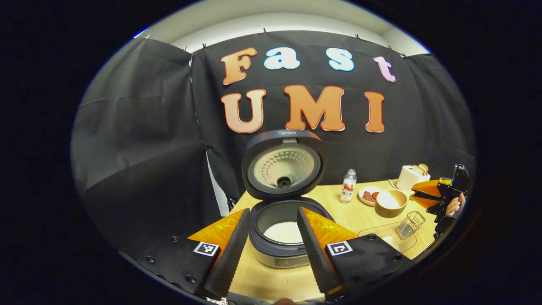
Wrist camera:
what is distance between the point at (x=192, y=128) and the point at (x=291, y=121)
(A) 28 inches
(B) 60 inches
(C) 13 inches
A
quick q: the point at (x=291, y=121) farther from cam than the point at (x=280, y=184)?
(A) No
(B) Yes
B
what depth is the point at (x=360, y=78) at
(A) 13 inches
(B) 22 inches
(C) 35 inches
B
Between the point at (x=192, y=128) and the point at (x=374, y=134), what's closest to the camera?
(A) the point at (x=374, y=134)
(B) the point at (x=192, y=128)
A
